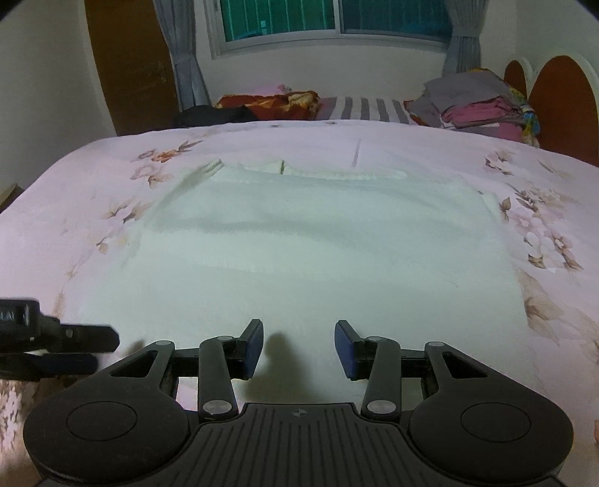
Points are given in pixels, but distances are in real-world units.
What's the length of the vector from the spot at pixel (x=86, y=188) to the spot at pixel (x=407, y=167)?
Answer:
55.0cm
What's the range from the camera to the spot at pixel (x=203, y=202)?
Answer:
31.8cm
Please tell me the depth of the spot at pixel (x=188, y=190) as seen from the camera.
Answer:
34.3cm
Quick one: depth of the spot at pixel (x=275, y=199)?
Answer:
30.5cm
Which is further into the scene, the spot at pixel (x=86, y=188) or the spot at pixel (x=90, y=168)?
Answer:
The spot at pixel (x=90, y=168)
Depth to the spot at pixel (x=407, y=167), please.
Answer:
33.6cm
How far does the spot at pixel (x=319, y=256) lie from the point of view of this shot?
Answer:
24.0cm
